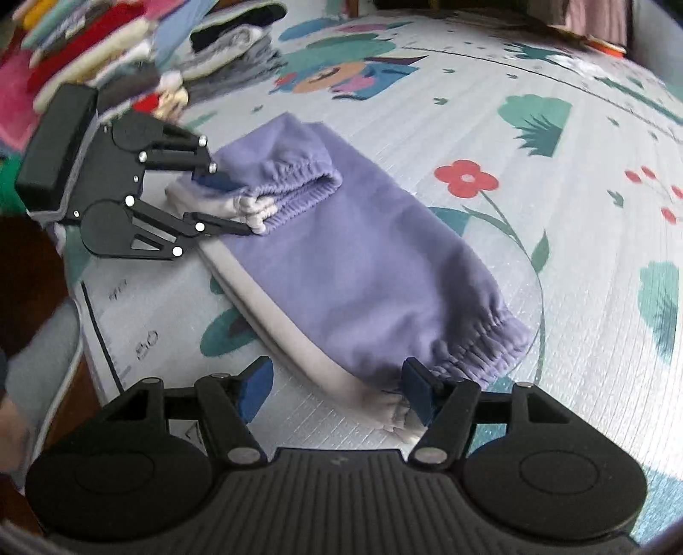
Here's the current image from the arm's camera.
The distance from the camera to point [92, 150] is 136 mm.
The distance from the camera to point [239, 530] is 35 mm.
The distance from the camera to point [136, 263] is 224 mm.
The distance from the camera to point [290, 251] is 188 mm.
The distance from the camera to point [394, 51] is 382 mm.
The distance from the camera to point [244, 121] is 324 mm.
